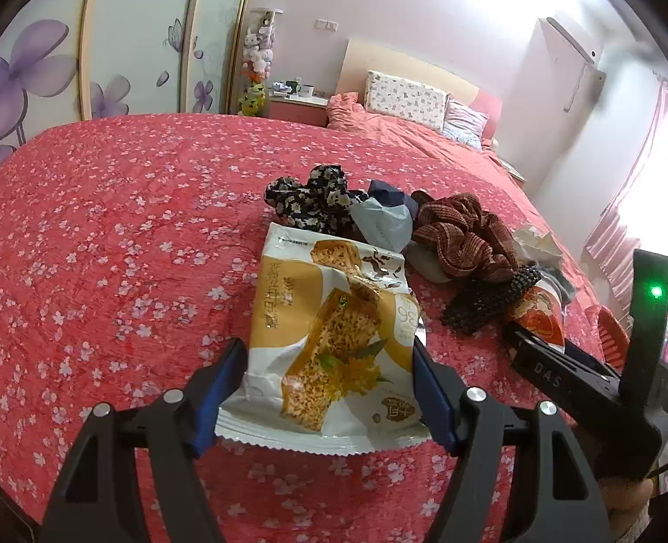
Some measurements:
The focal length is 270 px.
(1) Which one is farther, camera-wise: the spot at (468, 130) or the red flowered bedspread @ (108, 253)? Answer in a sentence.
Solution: That would be the spot at (468, 130).
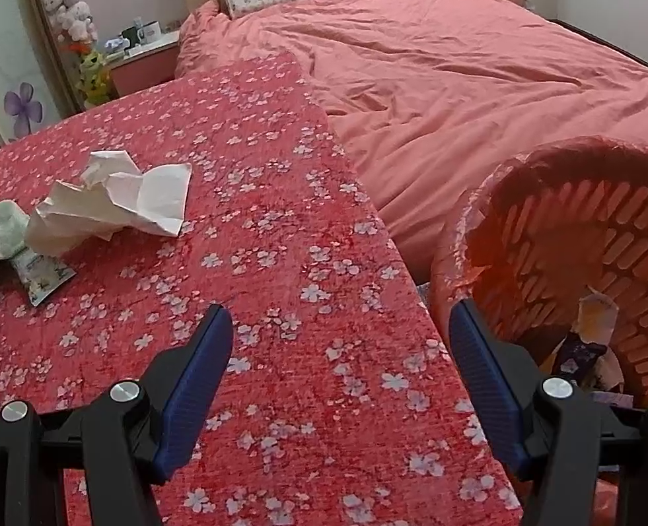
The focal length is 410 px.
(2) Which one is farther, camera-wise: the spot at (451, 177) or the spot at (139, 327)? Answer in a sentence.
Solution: That would be the spot at (451, 177).
